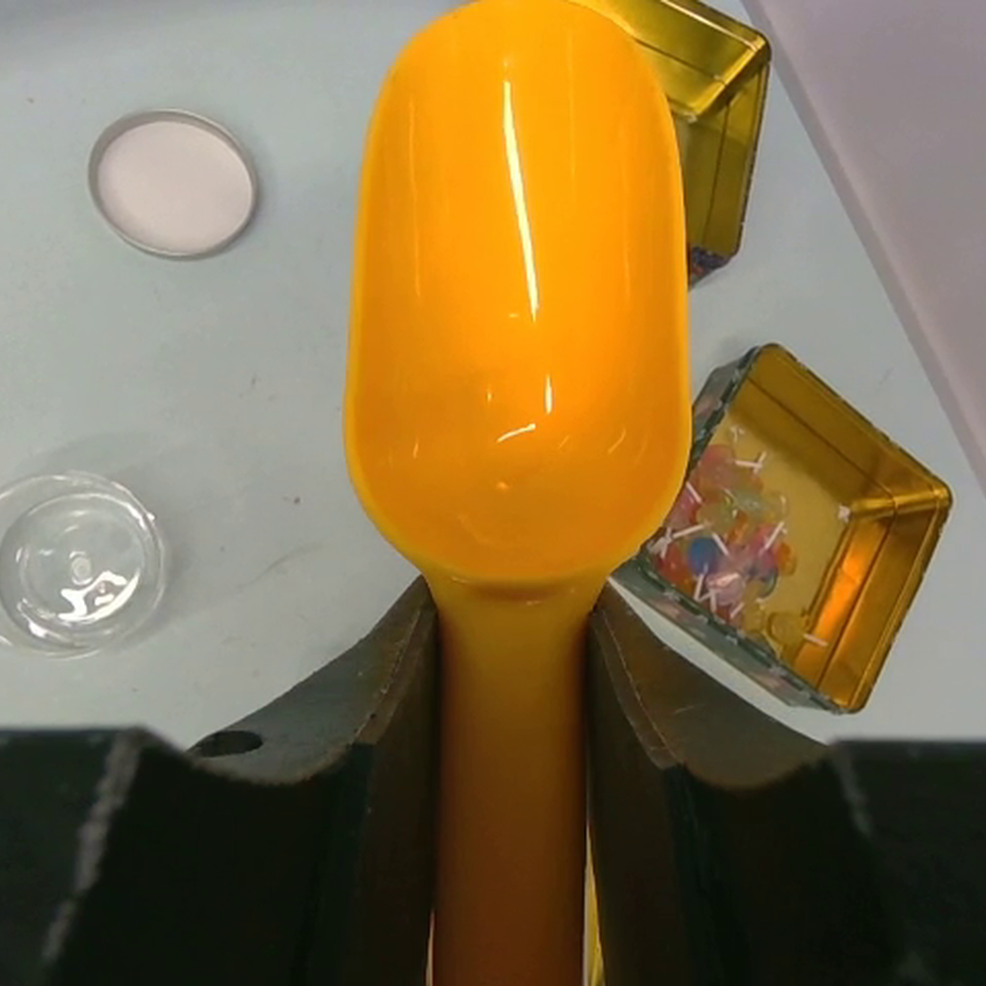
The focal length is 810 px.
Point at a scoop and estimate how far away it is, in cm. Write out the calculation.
Position in the image: (517, 379)
Edge pixels: (359, 494), (674, 494)
Span in pixels = 674 - 359 = 315 px
True span ≈ 4.9 cm
Distance from the camera = focal length × true span / span in pixels = 810 × 4.9 / 315 = 12.6 cm
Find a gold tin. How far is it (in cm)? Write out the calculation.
Position in the image: (787, 556)
Edge pixels: (731, 662), (848, 406)
Span in pixels = √((848 - 731)² + (662 - 406)²) = 281 px
True span ≈ 18.0 cm
Distance from the camera = focal length × true span / span in pixels = 810 × 18.0 / 281 = 51.9 cm
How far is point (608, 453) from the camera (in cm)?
12.5
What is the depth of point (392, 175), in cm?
13.2
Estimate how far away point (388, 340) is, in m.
0.129
